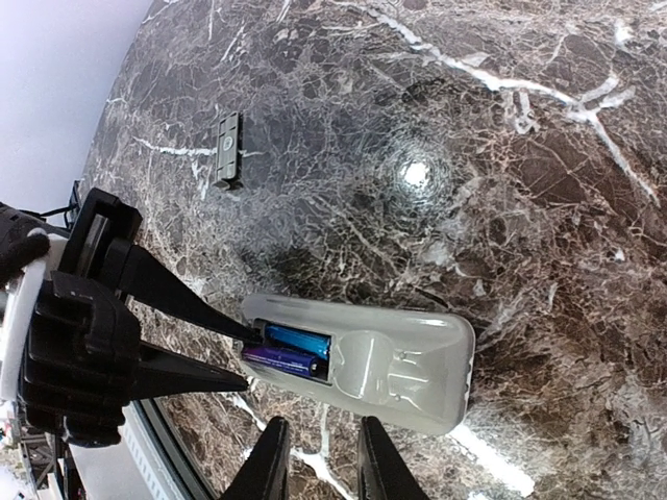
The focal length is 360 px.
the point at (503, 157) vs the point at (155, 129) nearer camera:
the point at (503, 157)
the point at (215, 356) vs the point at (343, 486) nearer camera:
the point at (343, 486)
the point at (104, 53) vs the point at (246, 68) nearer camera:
the point at (246, 68)
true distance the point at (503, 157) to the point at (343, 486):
18.2 cm
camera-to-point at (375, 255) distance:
17.0 cm
